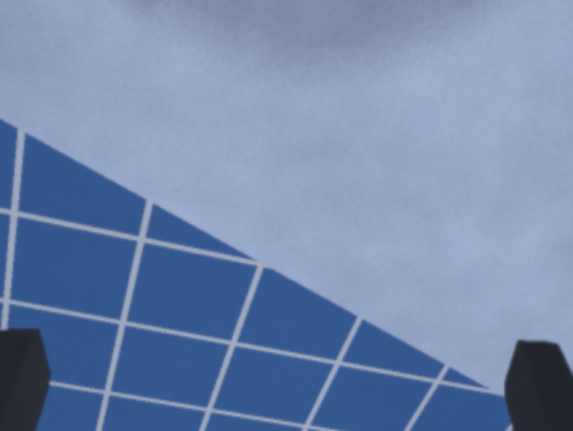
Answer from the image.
Point (316,124) is how far from the camera? Answer: 0.186 m
Where along the depth axis is point (407,422), counting from the camera? Answer: 0.263 m
If I'm looking through this camera, how far away is point (79,80)? Answer: 0.178 m
What is the depth value of point (485,93)? Answer: 0.181 m
